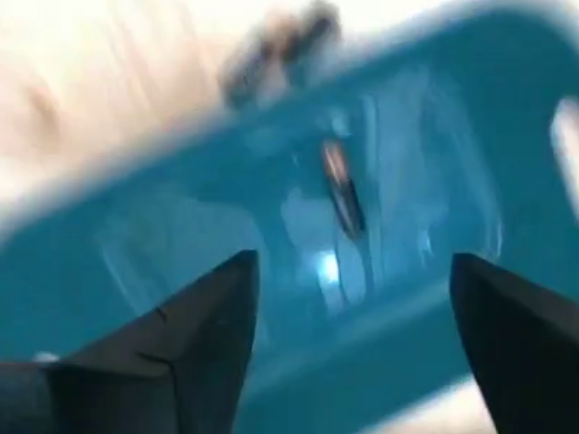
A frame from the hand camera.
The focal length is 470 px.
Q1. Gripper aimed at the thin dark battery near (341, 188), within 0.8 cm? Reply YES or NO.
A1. NO

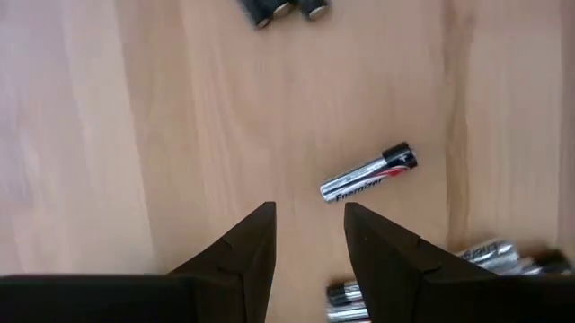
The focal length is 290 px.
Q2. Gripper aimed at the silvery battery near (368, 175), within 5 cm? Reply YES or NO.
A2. YES

